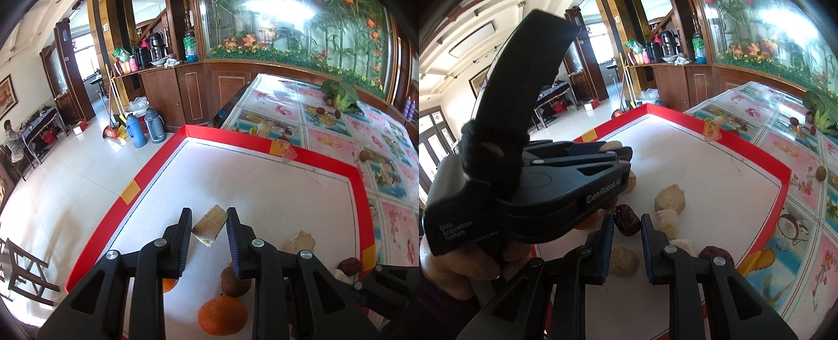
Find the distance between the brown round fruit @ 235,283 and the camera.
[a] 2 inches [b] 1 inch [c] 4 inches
c
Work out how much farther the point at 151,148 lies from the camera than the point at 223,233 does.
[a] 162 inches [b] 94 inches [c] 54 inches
c
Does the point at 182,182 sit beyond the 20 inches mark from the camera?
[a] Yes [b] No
b
